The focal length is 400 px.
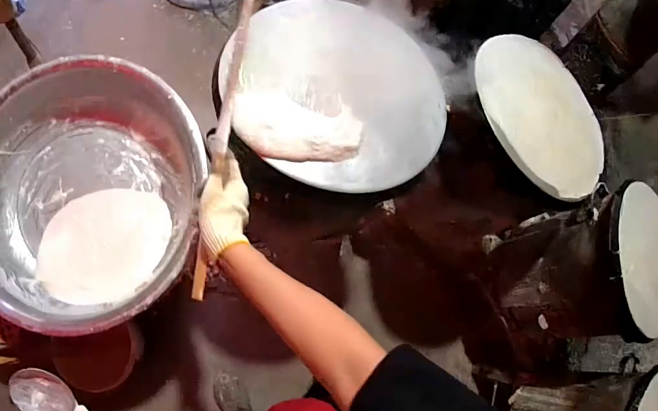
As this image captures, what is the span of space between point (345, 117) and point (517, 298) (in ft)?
2.667

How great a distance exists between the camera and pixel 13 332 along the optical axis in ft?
2.161

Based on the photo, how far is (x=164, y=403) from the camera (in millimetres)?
1092

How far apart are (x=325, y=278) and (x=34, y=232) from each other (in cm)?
95.0

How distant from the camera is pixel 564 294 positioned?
0.927m

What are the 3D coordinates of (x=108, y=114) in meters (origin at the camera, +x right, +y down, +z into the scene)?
(-0.458, -0.207, 0.745)

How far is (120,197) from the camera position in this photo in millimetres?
726

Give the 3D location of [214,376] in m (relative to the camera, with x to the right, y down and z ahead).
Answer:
(-0.341, 0.529, 1.115)

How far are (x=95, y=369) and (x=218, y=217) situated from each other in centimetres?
74.6

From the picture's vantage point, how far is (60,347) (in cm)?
82.7

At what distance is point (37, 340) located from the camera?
31.56 inches

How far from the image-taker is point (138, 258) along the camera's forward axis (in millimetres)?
704

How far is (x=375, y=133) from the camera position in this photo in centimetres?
60.3

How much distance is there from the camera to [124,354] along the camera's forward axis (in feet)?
2.946

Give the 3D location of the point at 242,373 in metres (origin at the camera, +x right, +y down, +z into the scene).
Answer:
(-0.255, 0.514, 1.129)
